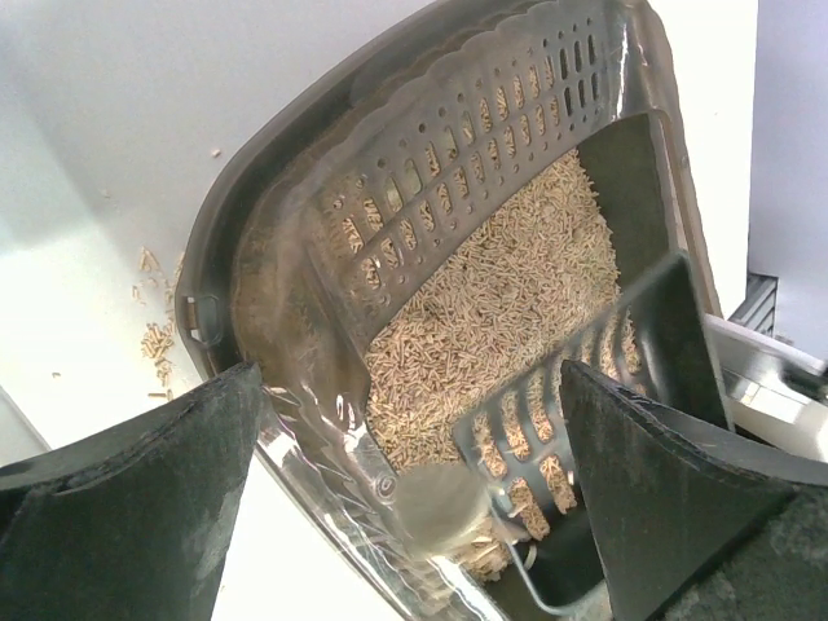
Sliding the litter box at (582, 67) straight sideways out of the frame, which way is the shorter trip, right or left?
Answer:
right
If every pixel's y were replaced by height minus y, which side would the black slotted scoop at (677, 374) land on, right or left?
Answer:
right
